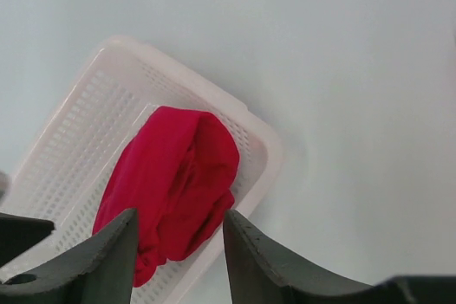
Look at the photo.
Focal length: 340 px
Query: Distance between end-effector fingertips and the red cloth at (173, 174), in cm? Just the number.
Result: 20.3
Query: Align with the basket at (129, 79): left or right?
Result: left
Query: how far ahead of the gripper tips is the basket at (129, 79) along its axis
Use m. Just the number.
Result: 0.293
